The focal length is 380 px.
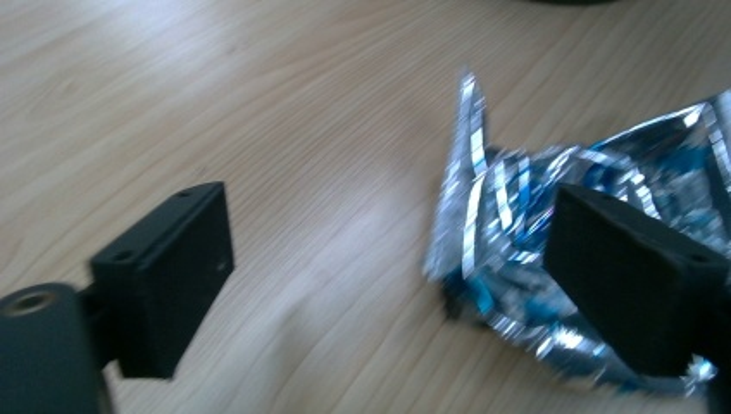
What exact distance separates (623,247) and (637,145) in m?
0.115

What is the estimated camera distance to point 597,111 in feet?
0.655

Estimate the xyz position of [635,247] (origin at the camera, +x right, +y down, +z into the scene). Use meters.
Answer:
(0.051, 0.008, 0.071)

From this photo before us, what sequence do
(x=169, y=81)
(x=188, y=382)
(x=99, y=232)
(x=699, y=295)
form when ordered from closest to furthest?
(x=699, y=295)
(x=188, y=382)
(x=99, y=232)
(x=169, y=81)

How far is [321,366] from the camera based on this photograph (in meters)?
0.140

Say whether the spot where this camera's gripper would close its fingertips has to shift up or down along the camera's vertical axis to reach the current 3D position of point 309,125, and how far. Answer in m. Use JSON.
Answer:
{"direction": "up", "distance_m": 0.044}

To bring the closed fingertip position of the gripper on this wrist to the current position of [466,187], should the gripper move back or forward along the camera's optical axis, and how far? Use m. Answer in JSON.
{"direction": "forward", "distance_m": 0.043}

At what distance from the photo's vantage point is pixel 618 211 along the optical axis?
0.080 m

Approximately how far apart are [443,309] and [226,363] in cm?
8.6

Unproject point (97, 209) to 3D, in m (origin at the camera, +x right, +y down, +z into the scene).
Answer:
(-0.120, 0.001, 0.166)

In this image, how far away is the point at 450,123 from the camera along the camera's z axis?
0.193 m

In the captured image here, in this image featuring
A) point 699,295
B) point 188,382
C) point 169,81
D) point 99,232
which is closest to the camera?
point 699,295

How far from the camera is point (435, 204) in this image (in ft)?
0.564

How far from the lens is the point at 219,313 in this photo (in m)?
0.148

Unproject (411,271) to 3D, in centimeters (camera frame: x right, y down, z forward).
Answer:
(1.9, 2.7, 15.8)

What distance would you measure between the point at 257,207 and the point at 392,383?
0.092 metres

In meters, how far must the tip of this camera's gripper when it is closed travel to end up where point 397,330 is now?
0.058

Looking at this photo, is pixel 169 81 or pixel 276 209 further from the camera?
pixel 169 81

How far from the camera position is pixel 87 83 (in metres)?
0.198

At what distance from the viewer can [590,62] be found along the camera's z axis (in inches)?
8.49

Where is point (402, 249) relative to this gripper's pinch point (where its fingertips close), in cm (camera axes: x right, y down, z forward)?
(0.6, 1.6, 5.0)

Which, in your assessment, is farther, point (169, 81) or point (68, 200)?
point (169, 81)

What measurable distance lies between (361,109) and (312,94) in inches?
1.08

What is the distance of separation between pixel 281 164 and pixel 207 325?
7.7cm

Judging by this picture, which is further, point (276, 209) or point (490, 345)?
point (276, 209)

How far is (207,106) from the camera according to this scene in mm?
193

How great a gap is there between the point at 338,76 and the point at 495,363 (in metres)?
0.159
